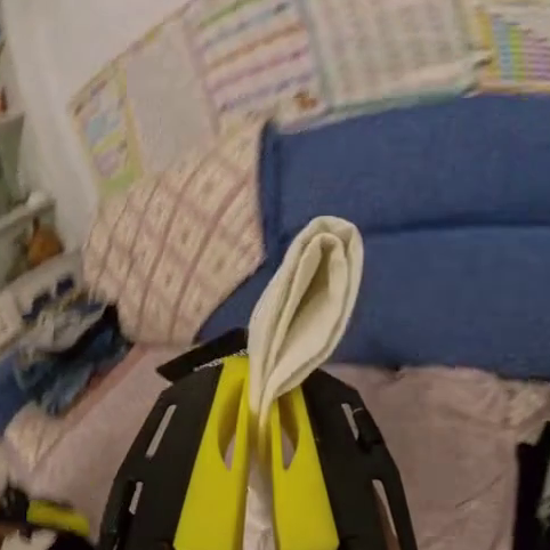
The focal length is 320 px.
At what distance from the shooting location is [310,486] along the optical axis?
2.47 inches

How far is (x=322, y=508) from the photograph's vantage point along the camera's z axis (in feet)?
0.19

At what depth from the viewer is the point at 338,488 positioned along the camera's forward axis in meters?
0.06

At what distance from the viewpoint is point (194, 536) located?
50 mm

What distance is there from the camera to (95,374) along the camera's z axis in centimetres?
97.5

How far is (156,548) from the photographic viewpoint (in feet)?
0.15
